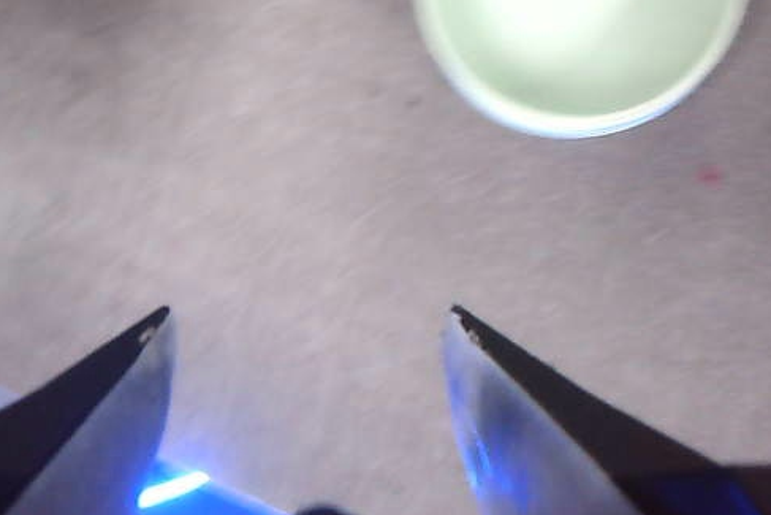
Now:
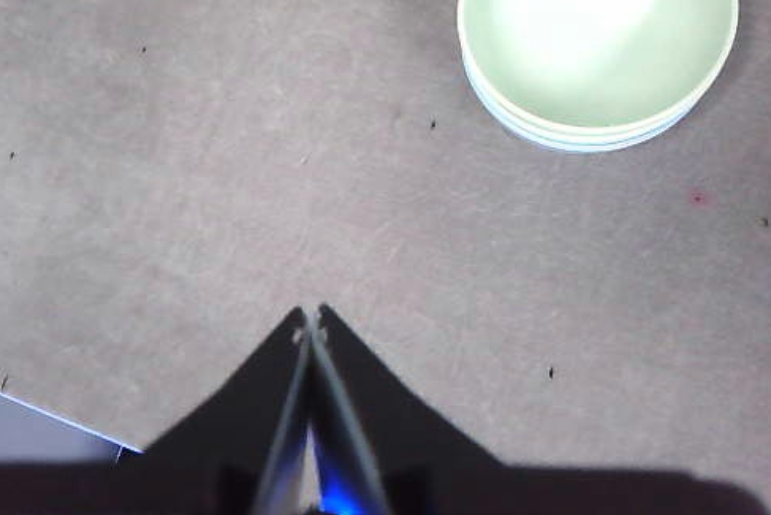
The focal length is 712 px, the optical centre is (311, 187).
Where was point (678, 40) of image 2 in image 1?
[685, 1]
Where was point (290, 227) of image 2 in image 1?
[265, 220]
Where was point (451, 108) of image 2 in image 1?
[433, 83]
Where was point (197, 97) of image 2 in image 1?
[160, 80]
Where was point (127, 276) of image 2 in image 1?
[101, 276]
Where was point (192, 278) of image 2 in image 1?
[167, 276]
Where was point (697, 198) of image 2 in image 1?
[709, 177]
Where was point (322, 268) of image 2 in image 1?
[300, 263]
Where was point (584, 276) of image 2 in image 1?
[582, 265]
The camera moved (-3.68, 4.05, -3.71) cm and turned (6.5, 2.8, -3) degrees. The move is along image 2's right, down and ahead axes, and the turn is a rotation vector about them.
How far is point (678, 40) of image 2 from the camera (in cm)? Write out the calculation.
Match in image 1: (685, 1)
Lens distortion: small
Without the rotation = (685, 1) rotated by (-6.5, -2.8, 3) degrees = (641, 106)
Shift in y = 106 - 40 = 66 px
Pixels from centre = 106 - 187 = -81 px
Depth = (focal length * move down - pixels from centre * move ahead) / shift = (712 * 4.05 - (-81) * (-3.71)) / 66 = (2883.6 - 300.51) / 66 = 2583.09 / 66 = 39.1 cm
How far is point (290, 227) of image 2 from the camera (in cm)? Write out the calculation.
Match in image 1: (265, 220)
Lens distortion: small
Without the rotation = (265, 220) rotated by (-6.5, -2.8, 3) degrees = (225, 299)
Shift in y = 299 - 227 = 72 px
Pixels from centre = 299 - 187 = 112 px
Depth = (focal length * move down - pixels from centre * move ahead) / shift = (712 * 4.05 - 112 * (-3.71)) / 72 = (2883.6 - (-415.52)) / 72 = 3299.12 / 72 = 45.8 cm
